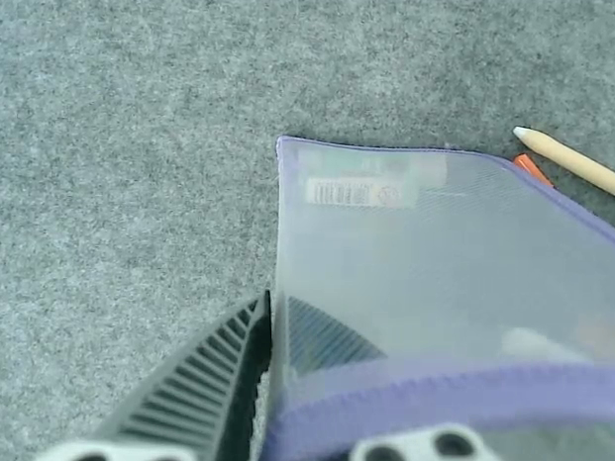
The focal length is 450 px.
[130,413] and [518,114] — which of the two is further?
[518,114]

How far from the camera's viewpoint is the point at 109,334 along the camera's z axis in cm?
26.7

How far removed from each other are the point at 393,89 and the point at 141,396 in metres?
0.231

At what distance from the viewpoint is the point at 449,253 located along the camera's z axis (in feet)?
0.672

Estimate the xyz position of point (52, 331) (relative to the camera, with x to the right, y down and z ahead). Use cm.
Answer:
(-15.2, 6.1, 26.8)

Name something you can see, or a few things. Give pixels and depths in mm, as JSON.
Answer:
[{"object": "pouch", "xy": [428, 263], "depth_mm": 200}]

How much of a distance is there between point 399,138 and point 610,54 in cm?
13.7

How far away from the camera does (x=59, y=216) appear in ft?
0.884

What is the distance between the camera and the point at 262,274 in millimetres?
268

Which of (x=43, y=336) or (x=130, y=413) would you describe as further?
(x=43, y=336)

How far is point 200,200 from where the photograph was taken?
26.9 centimetres

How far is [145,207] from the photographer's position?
269mm

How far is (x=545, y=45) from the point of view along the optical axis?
0.885ft

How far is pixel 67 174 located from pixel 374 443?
26.2 centimetres

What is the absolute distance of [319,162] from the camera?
0.825ft

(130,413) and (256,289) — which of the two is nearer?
(130,413)

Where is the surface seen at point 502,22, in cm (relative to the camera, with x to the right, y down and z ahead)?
(11.7, -12.5, 27.1)

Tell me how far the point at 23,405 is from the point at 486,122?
0.324 metres
